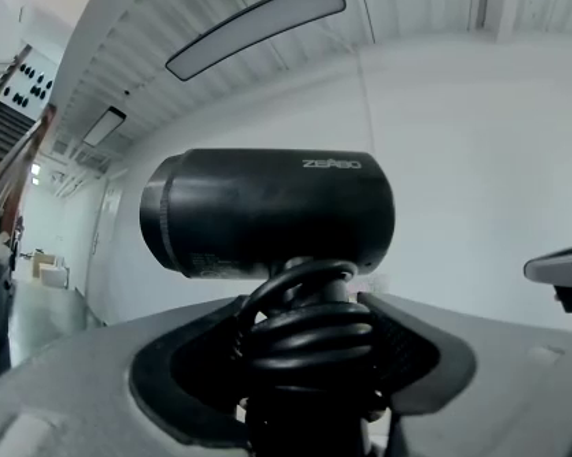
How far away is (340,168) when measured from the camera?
0.101 m

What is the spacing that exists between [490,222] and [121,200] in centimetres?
423.4

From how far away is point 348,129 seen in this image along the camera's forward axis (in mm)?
1104

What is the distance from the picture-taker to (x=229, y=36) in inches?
35.22

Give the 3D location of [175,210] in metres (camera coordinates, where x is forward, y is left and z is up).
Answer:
(0.103, 0.058, 0.008)

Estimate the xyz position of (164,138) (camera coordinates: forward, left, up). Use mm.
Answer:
(2535, 1725, 1191)

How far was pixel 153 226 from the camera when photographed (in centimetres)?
10.9

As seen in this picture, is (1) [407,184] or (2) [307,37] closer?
(1) [407,184]

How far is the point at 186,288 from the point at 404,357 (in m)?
1.706

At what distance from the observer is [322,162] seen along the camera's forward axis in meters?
0.103

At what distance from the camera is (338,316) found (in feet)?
0.309

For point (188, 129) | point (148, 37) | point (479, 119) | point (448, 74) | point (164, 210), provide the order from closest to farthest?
point (164, 210) < point (479, 119) < point (448, 74) < point (148, 37) < point (188, 129)

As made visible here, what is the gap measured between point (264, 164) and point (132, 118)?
11.800ft

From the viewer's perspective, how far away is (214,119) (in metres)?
1.941

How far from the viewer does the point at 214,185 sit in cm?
9.9

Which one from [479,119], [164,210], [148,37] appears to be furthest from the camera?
[148,37]

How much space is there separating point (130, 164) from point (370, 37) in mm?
3967

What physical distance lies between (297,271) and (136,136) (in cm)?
410.6

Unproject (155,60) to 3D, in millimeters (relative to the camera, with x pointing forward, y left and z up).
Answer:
(1459, 1339, 1561)

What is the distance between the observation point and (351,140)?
3.544 feet

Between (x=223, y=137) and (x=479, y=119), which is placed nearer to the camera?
(x=479, y=119)

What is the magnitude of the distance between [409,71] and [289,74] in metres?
1.036

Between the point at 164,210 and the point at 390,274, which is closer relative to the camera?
the point at 164,210
